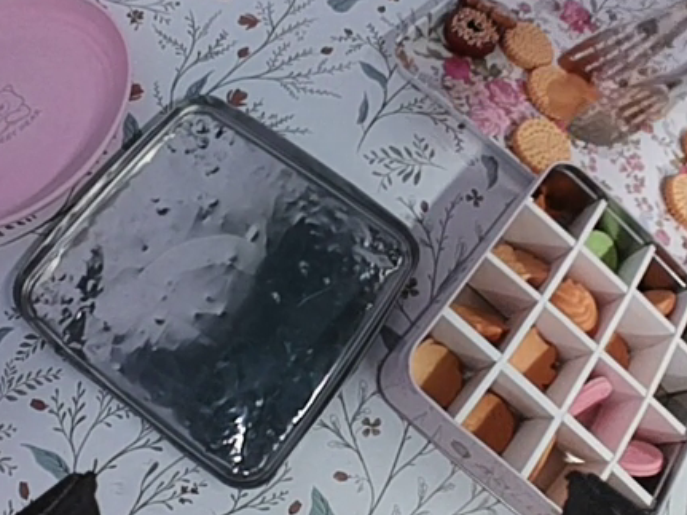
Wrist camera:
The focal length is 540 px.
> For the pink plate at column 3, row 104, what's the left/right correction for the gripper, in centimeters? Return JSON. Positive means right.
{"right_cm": -22.8}
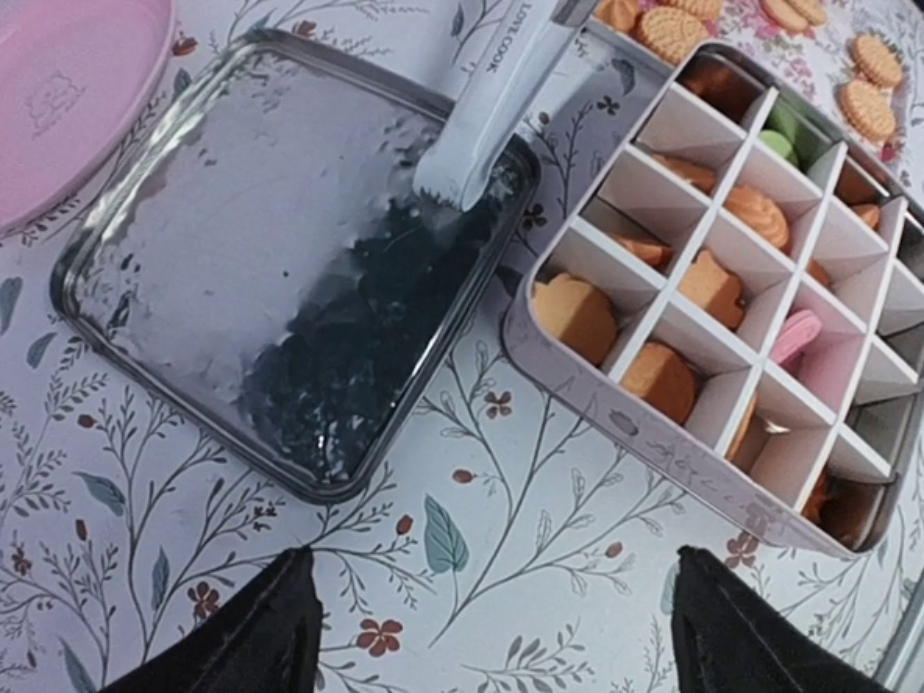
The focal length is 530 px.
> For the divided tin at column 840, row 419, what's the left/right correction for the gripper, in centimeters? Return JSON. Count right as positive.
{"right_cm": 13.7}
